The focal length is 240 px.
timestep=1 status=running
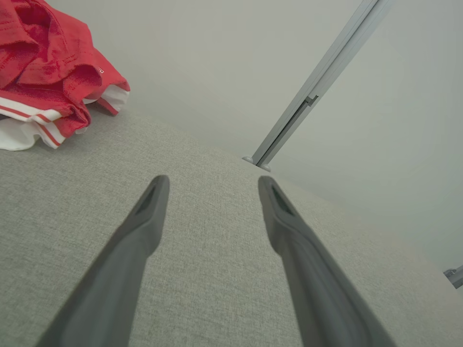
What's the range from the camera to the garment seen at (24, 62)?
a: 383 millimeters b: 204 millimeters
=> b
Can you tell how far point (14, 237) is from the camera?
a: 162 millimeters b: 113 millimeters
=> a
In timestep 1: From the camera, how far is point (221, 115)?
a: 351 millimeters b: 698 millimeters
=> b
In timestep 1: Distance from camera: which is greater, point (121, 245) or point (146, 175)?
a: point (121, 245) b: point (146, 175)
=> b
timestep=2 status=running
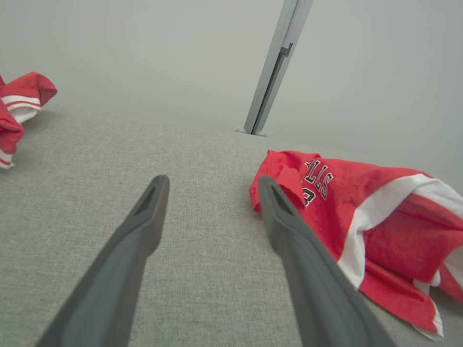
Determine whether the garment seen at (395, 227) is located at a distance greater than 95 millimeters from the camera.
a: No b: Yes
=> b
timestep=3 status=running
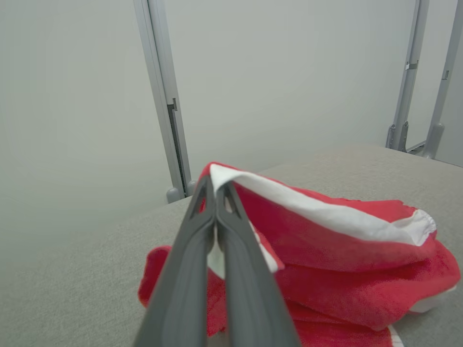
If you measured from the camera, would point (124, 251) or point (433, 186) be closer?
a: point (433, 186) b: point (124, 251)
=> b
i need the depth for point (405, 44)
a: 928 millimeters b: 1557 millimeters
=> a
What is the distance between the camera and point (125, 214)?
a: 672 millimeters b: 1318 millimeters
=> a
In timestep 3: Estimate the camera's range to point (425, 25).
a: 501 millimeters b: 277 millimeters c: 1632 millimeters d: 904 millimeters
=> d
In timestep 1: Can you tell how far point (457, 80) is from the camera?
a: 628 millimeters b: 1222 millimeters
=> a
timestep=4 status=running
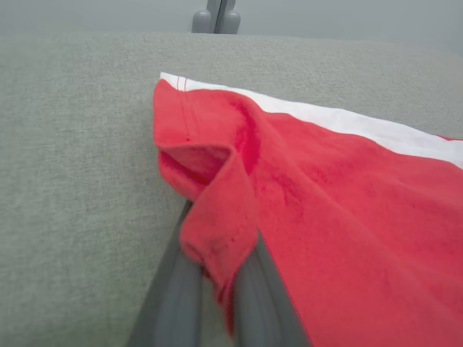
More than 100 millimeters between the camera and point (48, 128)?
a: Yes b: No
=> a
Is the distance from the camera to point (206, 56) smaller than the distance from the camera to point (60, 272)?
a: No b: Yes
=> a
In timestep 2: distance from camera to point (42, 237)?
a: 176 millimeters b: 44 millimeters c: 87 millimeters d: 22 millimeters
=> a
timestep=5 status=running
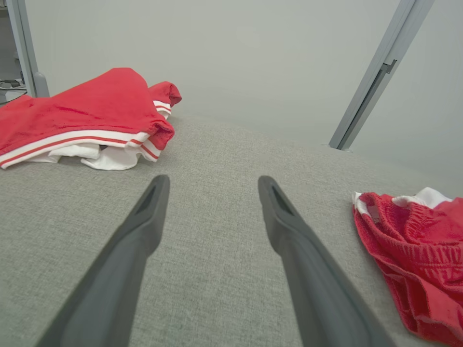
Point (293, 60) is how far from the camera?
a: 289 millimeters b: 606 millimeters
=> b
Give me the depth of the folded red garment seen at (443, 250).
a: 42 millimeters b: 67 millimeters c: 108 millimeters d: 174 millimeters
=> d
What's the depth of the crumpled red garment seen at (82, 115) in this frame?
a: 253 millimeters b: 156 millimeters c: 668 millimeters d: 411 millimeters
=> a
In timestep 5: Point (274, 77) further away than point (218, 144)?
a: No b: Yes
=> b
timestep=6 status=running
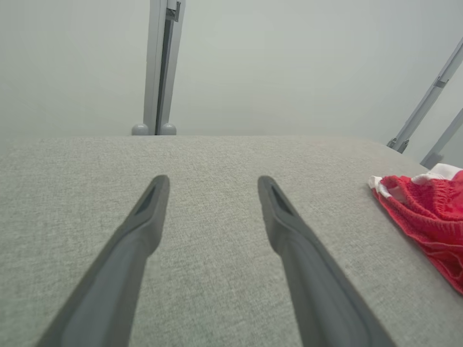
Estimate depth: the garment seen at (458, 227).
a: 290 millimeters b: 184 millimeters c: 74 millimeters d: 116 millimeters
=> b
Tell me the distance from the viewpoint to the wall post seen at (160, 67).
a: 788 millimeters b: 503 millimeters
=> b
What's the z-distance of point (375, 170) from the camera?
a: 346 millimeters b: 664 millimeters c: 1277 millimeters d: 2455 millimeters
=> a
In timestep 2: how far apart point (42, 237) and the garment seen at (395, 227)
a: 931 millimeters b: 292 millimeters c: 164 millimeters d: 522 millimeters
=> b
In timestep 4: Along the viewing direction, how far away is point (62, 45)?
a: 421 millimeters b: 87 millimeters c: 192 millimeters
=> c
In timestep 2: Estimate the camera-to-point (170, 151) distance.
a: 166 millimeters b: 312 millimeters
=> b
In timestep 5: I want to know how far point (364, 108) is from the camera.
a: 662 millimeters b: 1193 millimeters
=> a
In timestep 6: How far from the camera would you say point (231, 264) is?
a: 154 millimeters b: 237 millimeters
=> a
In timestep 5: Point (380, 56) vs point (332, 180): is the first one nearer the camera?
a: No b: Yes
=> a
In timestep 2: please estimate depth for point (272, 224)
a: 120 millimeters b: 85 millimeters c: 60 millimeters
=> b
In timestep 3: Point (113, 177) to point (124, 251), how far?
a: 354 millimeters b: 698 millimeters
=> a
